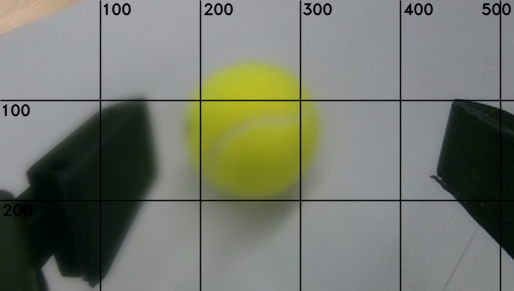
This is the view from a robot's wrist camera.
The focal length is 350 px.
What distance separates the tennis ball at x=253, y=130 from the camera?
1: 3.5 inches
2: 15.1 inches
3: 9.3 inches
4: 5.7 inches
4
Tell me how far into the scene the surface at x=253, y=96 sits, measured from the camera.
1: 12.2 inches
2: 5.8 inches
2
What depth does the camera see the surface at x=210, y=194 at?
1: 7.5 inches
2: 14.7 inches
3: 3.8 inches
1
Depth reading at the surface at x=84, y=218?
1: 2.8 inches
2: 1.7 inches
1
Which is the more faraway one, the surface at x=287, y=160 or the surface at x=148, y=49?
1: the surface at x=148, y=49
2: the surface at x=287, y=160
1
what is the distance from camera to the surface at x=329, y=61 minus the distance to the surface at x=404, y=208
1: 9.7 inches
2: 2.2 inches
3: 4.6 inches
2
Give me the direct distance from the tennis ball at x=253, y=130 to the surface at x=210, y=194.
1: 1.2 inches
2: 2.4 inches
2
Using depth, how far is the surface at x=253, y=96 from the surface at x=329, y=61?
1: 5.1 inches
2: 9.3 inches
1
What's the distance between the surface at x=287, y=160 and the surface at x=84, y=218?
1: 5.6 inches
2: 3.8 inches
2
